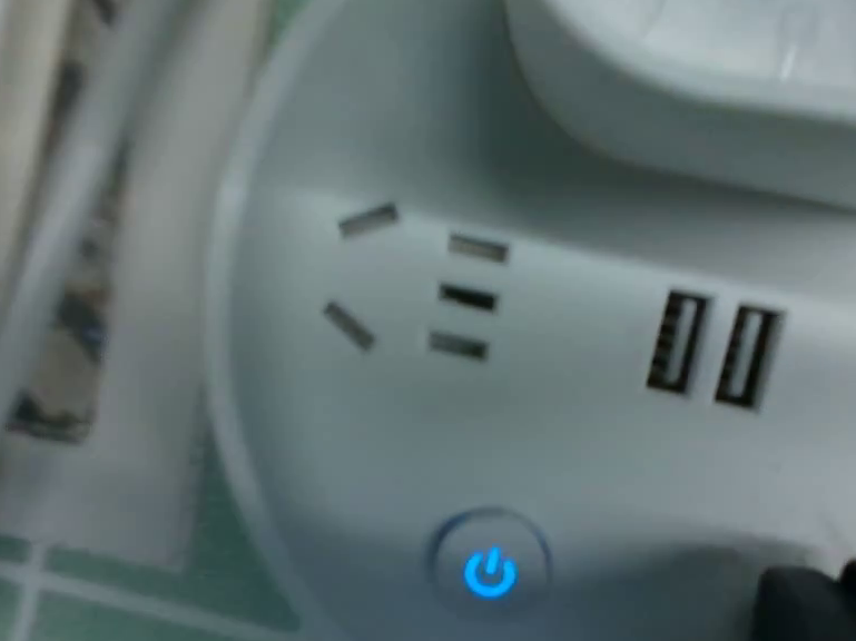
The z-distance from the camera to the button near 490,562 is 13 cm.
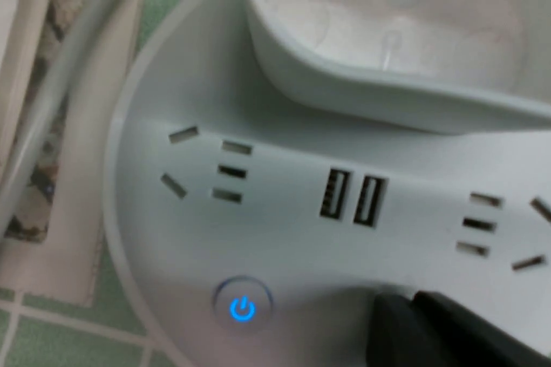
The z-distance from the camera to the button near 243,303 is 13 cm.
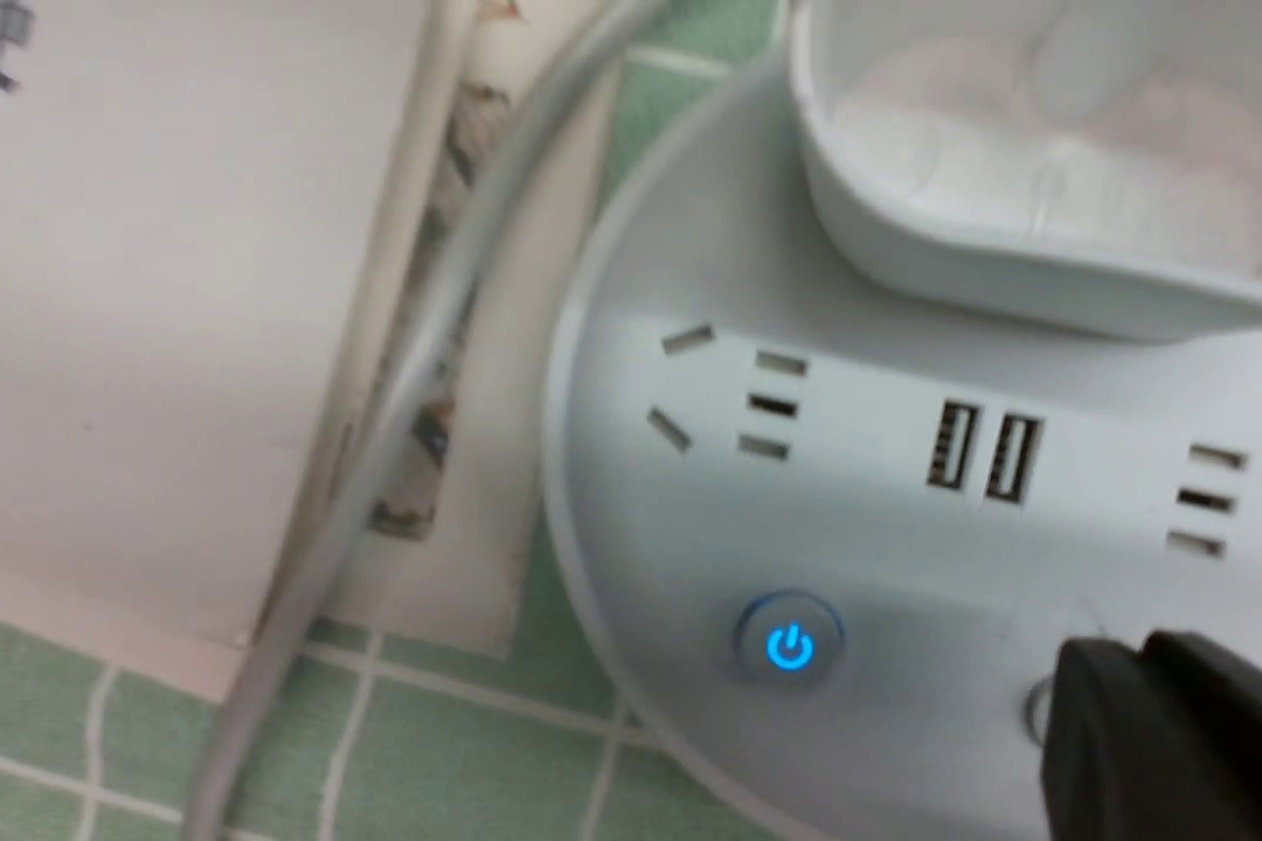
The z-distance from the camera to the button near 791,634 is 16 cm.
